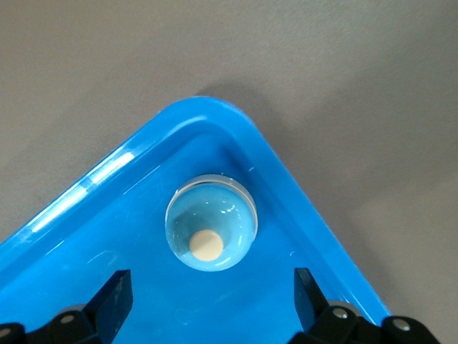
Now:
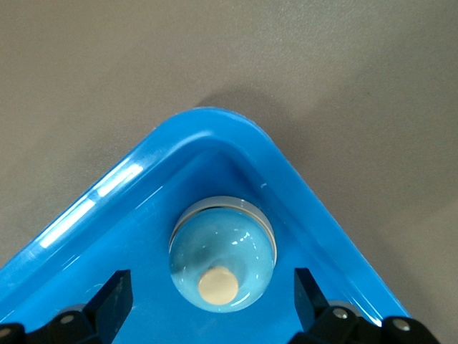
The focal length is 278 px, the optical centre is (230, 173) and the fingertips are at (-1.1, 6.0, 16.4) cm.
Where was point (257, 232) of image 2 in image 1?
[242, 205]
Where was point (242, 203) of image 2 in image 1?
[231, 181]
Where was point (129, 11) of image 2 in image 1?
[141, 12]
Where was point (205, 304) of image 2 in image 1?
[194, 260]
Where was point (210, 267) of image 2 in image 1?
[200, 230]
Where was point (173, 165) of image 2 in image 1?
[172, 146]
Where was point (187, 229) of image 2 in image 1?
[183, 199]
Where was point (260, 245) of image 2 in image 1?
[244, 216]
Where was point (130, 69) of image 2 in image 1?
[139, 61]
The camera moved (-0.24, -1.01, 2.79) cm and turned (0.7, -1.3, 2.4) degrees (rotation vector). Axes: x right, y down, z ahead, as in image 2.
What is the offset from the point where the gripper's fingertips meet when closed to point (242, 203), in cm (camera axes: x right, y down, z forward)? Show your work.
Match in image 1: (231, 181)
Lens distortion: small
With the camera's turn undone = (231, 181) rotated by (-0.7, 1.3, -2.4) degrees = (238, 184)
Shift in y = 184 − 203 = -19 px
Pixels from centre = 184 − 173 = 11 px
Depth = (focal length × move down − pixels from centre × move ahead) / shift = (278 × (-1.01) − 11 × 2.79) / (-19) = (-280.78 − 30.69) / (-19) = -311.47 / (-19) = 16.4 cm
Right of the camera = (x − centre x) × depth / focal length = (242 − 230) × 16.4 / 278 = 0.7 cm
Down from the camera = (y − centre y) × depth / focal length = (203 − 173) × 16.4 / 278 = 1.8 cm
From the fingertips = (right, down, depth) − fingertips = (0.7, 1.8, 16.4) − (-1.1, 6.0, 16.4) = (1.8, -4.2, 0.0) cm
Between the fingers? no
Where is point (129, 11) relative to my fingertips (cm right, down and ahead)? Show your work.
Match in image 1: (141, 12)
Lens distortion: small
With the camera's turn undone = (141, 12) rotated by (-0.7, 1.3, -2.4) degrees = (142, 21)
Shift in x = 142 − 129 = 13 px
Pixels from centre = 142 − 230 = -88 px
Depth = (focal length × move right − pixels from centre × move ahead) / shift = (278 × (-0.24) − (-88) × 2.79) / 13 = (-66.72 − (-245.52)) / 13 = 178.8 / 13 = 13.8 cm
Right of the camera = (x − centre x) × depth / focal length = (129 − 230) × 13.8 / 278 = -5.0 cm
Down from the camera = (y − centre y) × depth / focal length = (11 − 173) × 13.8 / 278 = -8.0 cm
From the fingertips = (right, down, depth) − fingertips = (-5.0, -8.0, 13.8) − (-1.1, 6.0, 16.4) = (-3.9, -14.0, -2.6) cm
Between the fingers? no
